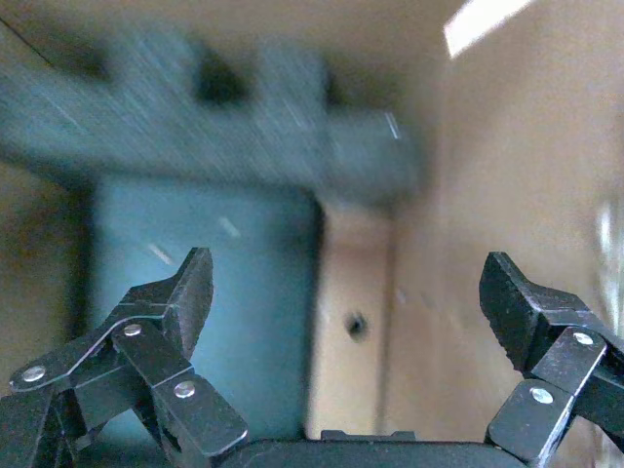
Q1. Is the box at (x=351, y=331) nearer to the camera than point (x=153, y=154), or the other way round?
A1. Point (x=153, y=154).

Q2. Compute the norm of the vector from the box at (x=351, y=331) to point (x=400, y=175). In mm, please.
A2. About 153 mm.

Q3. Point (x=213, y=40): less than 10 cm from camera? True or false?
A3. False.

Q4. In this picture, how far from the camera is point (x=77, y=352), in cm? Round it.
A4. About 9 cm.

